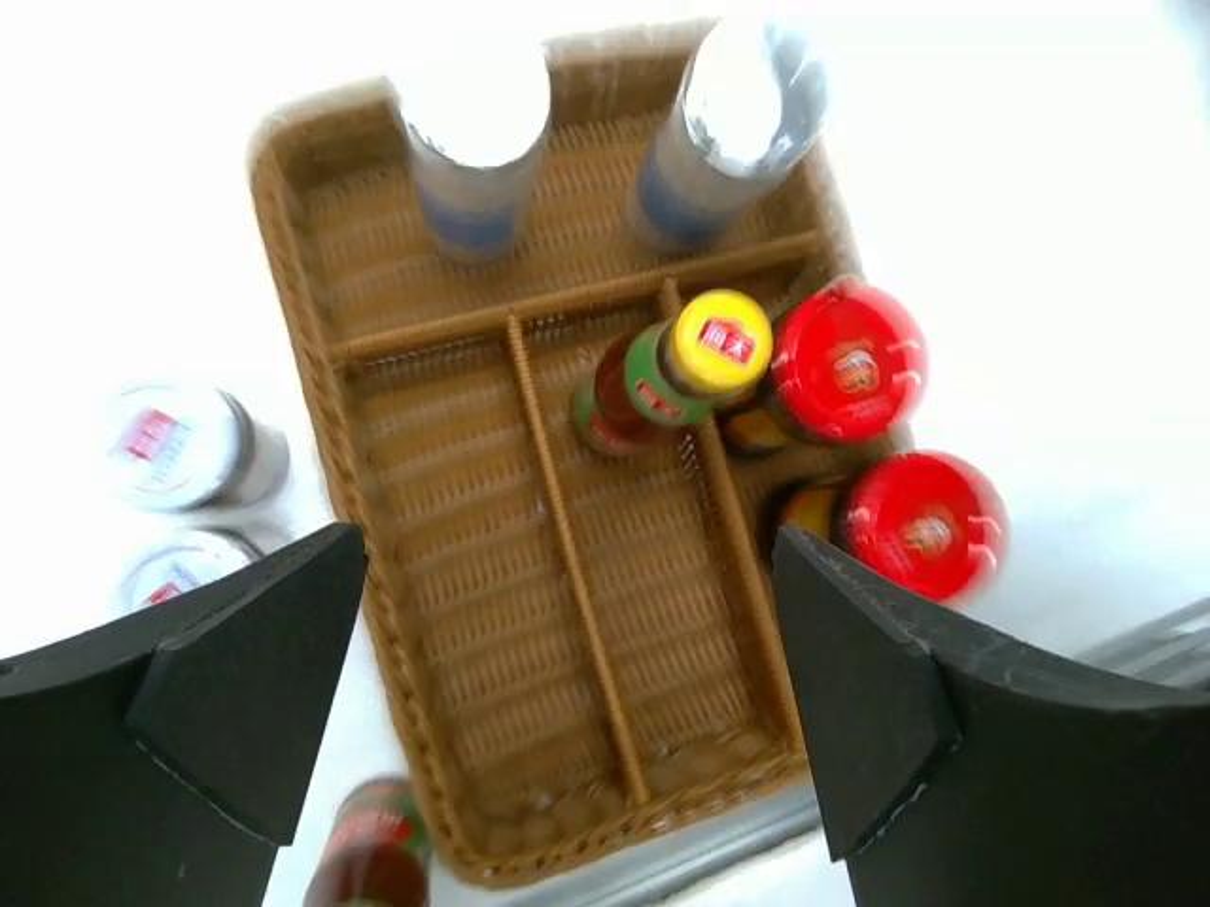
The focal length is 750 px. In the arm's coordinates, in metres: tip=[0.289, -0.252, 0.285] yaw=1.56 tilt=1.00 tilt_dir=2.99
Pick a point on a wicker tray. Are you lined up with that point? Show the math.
Wicker tray: at (573, 700)
Spot straight below the gripper: (481, 538)
Gap right in the image ≈ 0.053 m
Gap up in the image ≈ -0.090 m
Image right, in the arm's axes = (cos(yaw), sin(yaw)) = (cos(1.56), sin(1.56)) = (0.011, 1.000)
Image up, in the arm's axes = (-sin(yaw), cos(yaw)) = (-1.000, 0.011)
Move = gap right × image right + gap up × image up = 0.053 × (0.011, 1.000) + (-0.090) × (-1.000, 0.011) = (0.091, 0.052) m
Goal = tip + move = (0.289, -0.252) + (0.091, 0.052) = (0.380, -0.200) m
Distance to move = √(0.091² + 0.052²) = 0.105 m
Lined up (within 0.02 m)? 0.105 ≥ 0.02, so no
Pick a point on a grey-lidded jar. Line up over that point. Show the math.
Grey-lidded jar: at (745, 118)
Spot straight below the gripper: (481, 538)
Gap right in the image ≈ 0.095 m
Gap up in the image ≈ 0.172 m
Image right, in the arm's axes = (cos(yaw), sin(yaw)) = (cos(1.56), sin(1.56)) = (0.011, 1.000)
Image up, in the arm's axes = (-sin(yaw), cos(yaw)) = (-1.000, 0.011)
Move = gap right × image right + gap up × image up = 0.095 × (0.011, 1.000) + 0.172 × (-1.000, 0.011) = (-0.171, 0.097) m
Goal = tip + move = (0.289, -0.252) + (-0.171, 0.097) = (0.118, -0.155) m
Distance to move = √((-0.171)² + 0.097²) = 0.197 m
Lined up before the move (within 0.02 m)? 0.197 ≥ 0.02, so no
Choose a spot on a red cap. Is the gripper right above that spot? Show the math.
Red cap: at (846, 369)
Spot straight below the gripper: (481, 538)
Gap right in the image ≈ 0.144 m
Gap up in the image ≈ 0.072 m
Image right, in the arm's axes = (cos(yaw), sin(yaw)) = (cos(1.56), sin(1.56)) = (0.011, 1.000)
Image up, in the arm's axes = (-sin(yaw), cos(yaw)) = (-1.000, 0.011)
Move = gap right × image right + gap up × image up = 0.144 × (0.011, 1.000) + 0.072 × (-1.000, 0.011) = (-0.070, 0.145) m
Goal = tip + move = (0.289, -0.252) + (-0.070, 0.145) = (0.219, -0.107) m
Distance to move = √((-0.070)² + 0.145²) = 0.161 m
Lined up (within 0.02 m)? 0.161 ≥ 0.02, so no
